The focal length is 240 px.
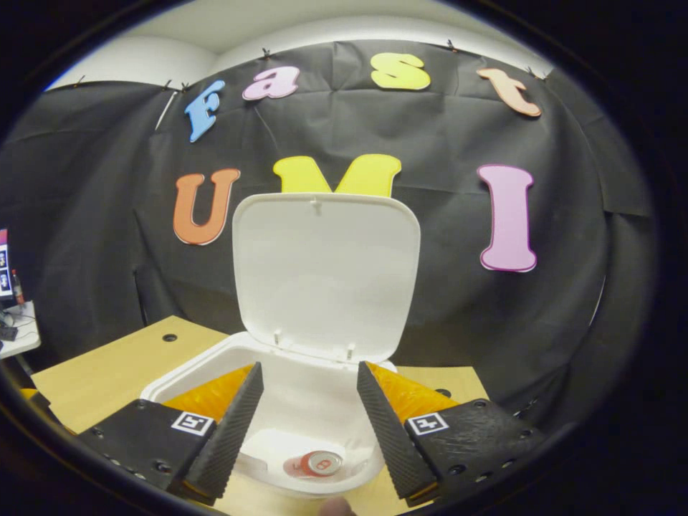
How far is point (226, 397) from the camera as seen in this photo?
84 mm

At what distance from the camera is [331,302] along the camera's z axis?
0.752ft

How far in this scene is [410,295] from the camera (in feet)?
0.680

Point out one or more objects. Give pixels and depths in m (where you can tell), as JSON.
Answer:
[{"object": "bin", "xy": [195, 373], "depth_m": 0.166}, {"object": "lid", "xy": [325, 273], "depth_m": 0.223}, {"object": "pop can", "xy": [319, 464]}]

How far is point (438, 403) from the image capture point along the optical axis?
7.6 centimetres

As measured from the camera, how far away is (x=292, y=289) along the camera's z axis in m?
0.236

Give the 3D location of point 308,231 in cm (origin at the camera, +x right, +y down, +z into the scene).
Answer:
(-3.4, -2.9, 21.6)

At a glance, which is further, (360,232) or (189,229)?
(189,229)

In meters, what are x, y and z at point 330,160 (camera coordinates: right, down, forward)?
(-0.030, -0.298, 0.564)

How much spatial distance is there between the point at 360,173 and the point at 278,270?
0.426 m

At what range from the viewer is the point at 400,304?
0.211 meters

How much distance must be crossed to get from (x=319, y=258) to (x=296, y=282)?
40 millimetres

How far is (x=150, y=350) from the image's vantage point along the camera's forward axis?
1.569ft

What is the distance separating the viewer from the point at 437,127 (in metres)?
0.491

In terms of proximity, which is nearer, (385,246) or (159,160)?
(385,246)

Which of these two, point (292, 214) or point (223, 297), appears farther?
point (223, 297)

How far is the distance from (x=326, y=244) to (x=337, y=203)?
0.148 ft

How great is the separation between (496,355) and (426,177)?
0.604m
